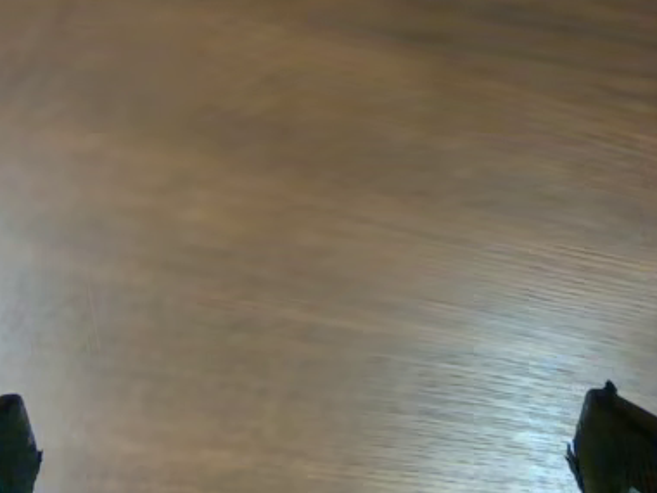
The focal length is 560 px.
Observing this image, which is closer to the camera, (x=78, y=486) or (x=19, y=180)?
(x=19, y=180)

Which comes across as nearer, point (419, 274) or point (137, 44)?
point (137, 44)

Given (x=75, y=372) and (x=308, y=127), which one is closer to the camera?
(x=308, y=127)

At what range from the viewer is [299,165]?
0.610ft

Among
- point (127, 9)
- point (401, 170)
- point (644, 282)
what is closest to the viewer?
point (127, 9)

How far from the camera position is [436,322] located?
0.21 metres

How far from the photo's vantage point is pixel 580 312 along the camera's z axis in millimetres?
214

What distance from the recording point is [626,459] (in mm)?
84

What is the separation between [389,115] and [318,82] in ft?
0.08

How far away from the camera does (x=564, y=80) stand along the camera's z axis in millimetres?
183

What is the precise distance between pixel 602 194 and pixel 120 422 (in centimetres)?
19.6

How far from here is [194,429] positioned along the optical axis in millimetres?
219

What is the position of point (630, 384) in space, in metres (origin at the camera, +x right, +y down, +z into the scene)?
(0.119, 0.055, 0.228)

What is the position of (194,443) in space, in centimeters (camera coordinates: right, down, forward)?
(-5.3, 7.7, 22.1)

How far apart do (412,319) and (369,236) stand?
37 millimetres

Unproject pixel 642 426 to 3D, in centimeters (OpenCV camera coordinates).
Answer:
(4.4, 2.5, 8.1)

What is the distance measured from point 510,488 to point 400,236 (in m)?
0.12

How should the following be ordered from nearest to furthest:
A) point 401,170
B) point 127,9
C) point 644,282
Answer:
point 127,9, point 401,170, point 644,282

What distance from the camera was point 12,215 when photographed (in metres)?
0.18

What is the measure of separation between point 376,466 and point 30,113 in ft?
0.60

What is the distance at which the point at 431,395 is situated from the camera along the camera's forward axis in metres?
0.22

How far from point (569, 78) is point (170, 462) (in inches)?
8.00

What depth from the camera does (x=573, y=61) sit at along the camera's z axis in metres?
0.18
